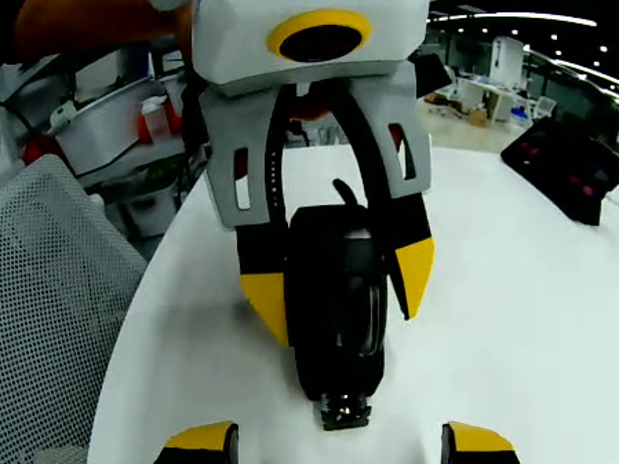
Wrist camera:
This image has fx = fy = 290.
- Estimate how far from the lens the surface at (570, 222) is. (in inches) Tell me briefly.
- 10.3 inches from the camera.
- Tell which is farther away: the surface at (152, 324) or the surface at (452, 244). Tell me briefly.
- The more distant is the surface at (452, 244).
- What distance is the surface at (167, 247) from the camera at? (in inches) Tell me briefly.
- About 10.8 inches.
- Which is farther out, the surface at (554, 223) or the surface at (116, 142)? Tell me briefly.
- The surface at (116, 142) is farther.
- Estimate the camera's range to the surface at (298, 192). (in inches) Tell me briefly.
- It's 14.9 inches away.
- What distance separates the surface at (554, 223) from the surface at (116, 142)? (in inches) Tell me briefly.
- Approximately 53.2 inches.
